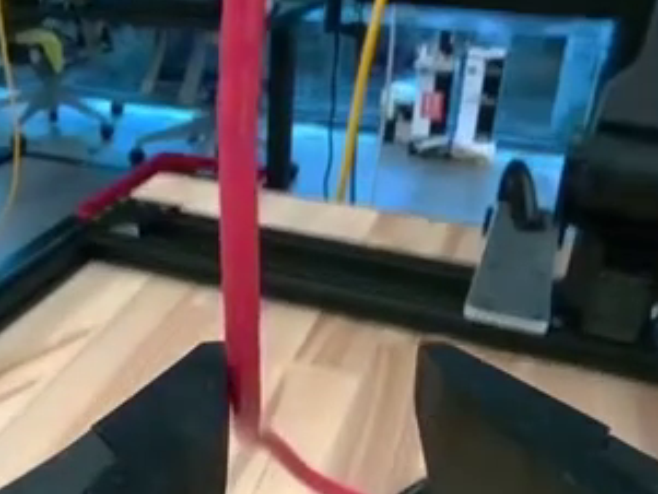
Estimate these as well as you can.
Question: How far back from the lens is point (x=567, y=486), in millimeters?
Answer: about 65 mm

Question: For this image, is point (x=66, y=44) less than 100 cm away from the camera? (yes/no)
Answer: no

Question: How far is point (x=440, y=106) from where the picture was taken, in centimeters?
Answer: about 312.5 cm

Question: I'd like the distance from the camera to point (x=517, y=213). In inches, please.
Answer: about 22.9 in

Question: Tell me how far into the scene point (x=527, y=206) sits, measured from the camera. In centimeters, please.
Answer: about 58.1 cm

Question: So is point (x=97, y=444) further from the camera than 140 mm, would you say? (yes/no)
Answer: no

